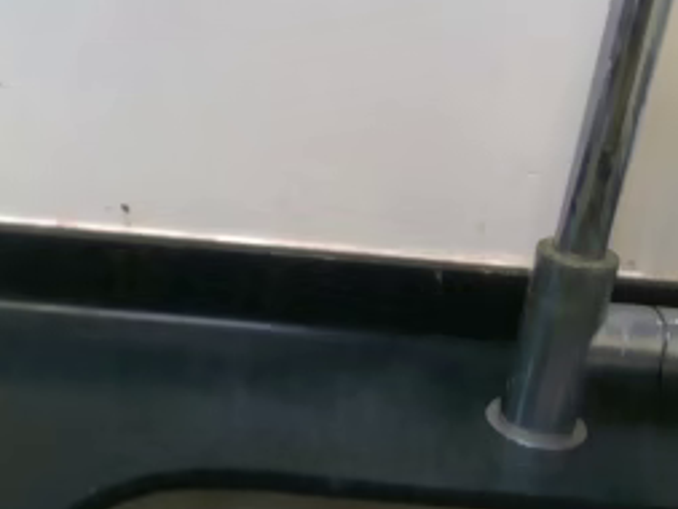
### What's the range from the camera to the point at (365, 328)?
504 mm

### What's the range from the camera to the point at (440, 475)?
389 mm

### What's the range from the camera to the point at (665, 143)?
495 mm

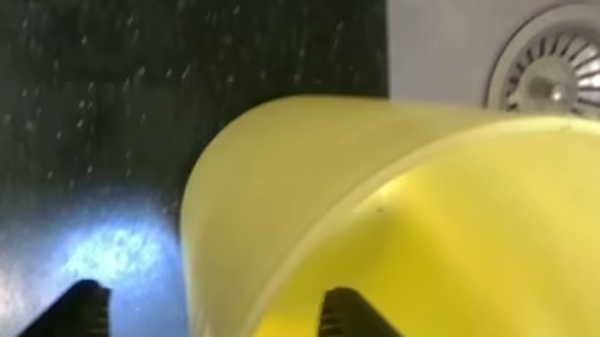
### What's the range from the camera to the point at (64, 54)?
138 mm

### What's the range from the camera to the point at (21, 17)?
133 mm

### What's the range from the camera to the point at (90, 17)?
139 mm

